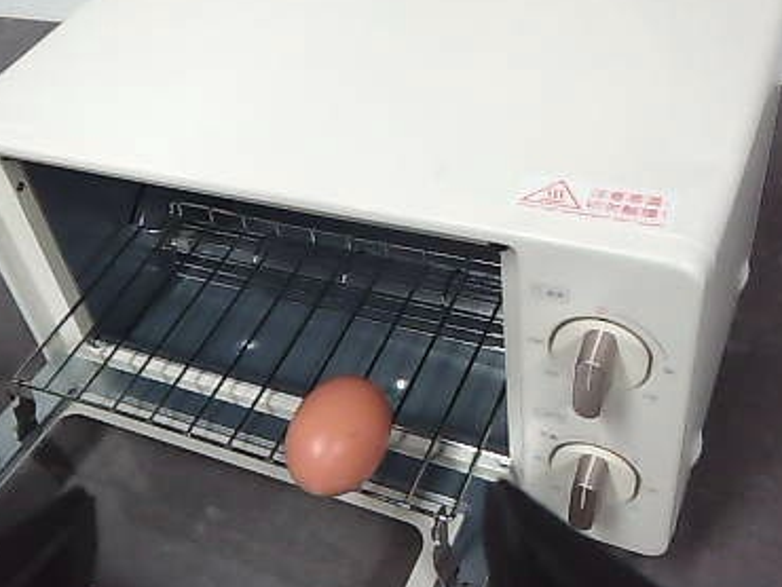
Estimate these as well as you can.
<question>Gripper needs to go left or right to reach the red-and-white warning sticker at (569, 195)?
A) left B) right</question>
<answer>B)</answer>
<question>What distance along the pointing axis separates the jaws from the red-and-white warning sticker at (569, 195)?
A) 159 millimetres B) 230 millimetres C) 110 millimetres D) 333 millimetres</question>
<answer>B)</answer>
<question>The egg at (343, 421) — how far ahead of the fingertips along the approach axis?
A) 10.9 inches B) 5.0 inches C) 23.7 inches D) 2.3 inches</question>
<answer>A)</answer>
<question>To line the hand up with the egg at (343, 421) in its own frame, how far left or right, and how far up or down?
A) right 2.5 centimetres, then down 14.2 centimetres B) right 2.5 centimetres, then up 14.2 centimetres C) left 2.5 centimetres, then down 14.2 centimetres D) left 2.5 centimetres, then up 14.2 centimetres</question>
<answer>A)</answer>
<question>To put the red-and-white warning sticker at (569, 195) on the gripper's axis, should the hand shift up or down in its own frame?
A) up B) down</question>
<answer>B)</answer>
